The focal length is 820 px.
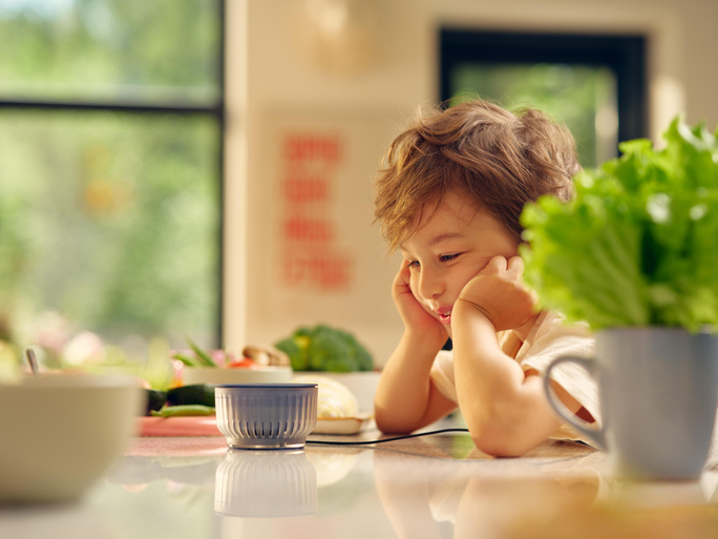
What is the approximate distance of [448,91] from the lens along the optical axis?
4006 mm

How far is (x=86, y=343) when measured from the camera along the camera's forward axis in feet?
10.0

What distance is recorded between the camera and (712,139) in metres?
0.61

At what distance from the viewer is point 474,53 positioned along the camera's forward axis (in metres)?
4.03

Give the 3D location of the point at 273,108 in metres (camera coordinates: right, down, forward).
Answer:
(-0.38, -0.72, 3.66)

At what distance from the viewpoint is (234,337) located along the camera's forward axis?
3.82 m

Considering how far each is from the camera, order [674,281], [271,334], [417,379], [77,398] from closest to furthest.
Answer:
1. [77,398]
2. [674,281]
3. [417,379]
4. [271,334]

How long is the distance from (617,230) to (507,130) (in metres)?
0.82

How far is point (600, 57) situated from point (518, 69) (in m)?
0.42

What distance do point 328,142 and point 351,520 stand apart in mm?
3285

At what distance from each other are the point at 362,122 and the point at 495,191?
2.51 meters

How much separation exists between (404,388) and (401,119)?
2.66 metres

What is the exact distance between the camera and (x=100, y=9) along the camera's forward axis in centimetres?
391

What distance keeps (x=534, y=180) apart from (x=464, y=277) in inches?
9.2

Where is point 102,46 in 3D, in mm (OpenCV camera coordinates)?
(-1218, -1056, 3876)

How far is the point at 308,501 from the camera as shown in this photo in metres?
0.55

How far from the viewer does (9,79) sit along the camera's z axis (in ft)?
12.4

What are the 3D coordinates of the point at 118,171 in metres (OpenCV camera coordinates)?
(-1.14, -0.46, 3.87)

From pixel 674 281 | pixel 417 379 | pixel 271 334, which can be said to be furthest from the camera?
pixel 271 334

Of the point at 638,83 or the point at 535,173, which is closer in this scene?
the point at 535,173

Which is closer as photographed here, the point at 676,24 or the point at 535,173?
the point at 535,173

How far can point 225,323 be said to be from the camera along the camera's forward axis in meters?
3.86
